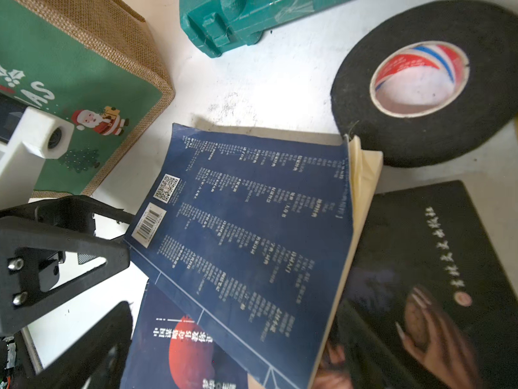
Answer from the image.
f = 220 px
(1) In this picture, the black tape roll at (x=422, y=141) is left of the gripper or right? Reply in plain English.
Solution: In this image, the black tape roll at (x=422, y=141) sits on the gripper's right.
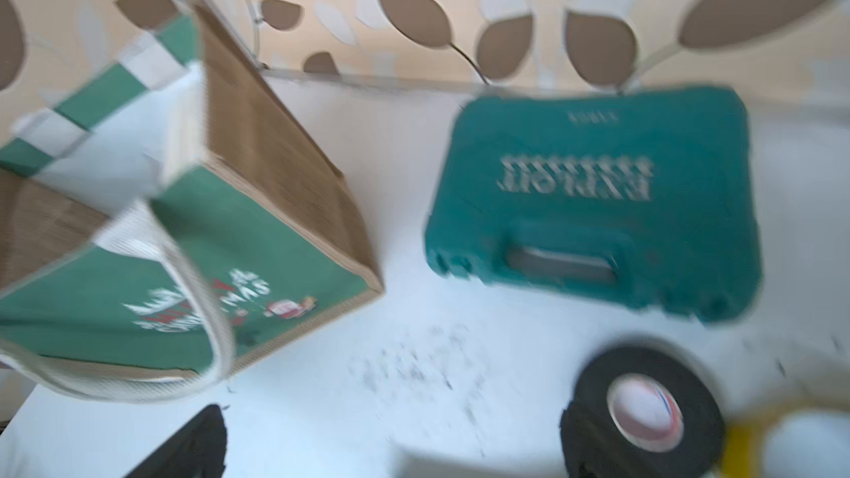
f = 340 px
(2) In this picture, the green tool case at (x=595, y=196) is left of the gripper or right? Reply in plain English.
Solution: In this image, the green tool case at (x=595, y=196) sits on the gripper's right.
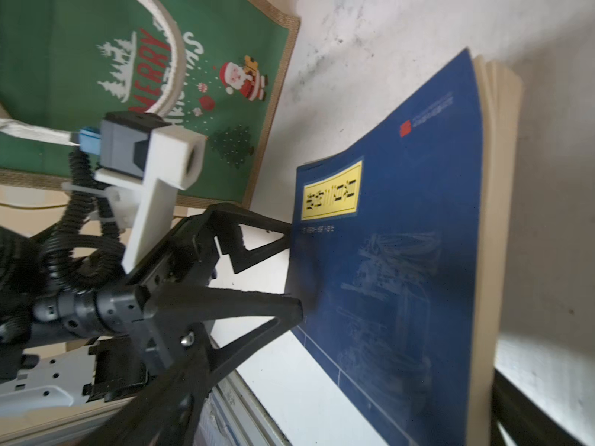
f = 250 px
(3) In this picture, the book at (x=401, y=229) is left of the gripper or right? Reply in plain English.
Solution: In this image, the book at (x=401, y=229) sits on the gripper's right.
